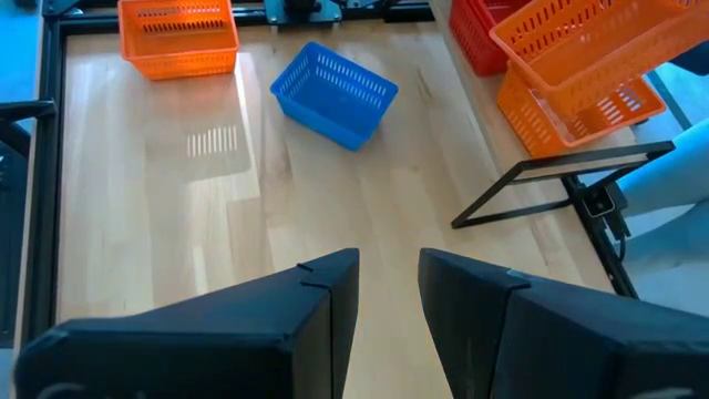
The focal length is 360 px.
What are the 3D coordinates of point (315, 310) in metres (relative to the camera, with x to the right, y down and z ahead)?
(-0.006, 0.016, 0.053)

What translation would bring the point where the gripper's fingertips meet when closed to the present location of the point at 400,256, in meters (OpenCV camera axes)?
(0.049, 0.052, 0.388)

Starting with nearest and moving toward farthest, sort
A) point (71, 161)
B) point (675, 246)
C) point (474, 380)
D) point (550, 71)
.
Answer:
point (474, 380) → point (550, 71) → point (71, 161) → point (675, 246)

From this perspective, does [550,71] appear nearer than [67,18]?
Yes

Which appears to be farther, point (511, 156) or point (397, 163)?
point (397, 163)

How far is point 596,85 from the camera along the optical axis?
12.99 inches

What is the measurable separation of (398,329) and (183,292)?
27.0cm

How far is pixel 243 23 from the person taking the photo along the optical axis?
612 mm

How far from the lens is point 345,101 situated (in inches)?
22.92

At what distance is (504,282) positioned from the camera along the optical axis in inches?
2.65

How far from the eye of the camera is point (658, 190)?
0.780 m

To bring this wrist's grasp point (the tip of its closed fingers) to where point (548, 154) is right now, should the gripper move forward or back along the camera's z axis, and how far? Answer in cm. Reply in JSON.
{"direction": "forward", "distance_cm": 27.4}

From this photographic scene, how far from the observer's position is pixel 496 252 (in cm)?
52.1

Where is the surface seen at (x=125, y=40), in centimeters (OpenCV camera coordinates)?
(-32.1, -22.8, 49.1)

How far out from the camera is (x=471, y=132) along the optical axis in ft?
1.973

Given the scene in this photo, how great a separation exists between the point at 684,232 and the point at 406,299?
0.726 m

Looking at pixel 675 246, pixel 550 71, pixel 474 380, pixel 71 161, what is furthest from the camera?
pixel 675 246

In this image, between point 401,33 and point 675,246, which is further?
point 675,246

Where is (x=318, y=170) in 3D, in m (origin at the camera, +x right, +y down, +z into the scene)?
(-0.058, -0.052, 0.531)

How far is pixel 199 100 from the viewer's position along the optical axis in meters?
0.547

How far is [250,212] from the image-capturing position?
0.489 m

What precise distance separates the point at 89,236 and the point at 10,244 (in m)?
0.093

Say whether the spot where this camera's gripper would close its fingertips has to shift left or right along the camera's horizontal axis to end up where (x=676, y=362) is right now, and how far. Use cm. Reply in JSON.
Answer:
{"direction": "right", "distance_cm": 2.3}

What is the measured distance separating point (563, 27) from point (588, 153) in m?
0.136

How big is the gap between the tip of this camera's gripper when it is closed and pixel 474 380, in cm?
4.4

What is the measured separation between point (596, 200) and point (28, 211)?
30.03 inches

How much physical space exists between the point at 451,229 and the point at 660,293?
1.221m
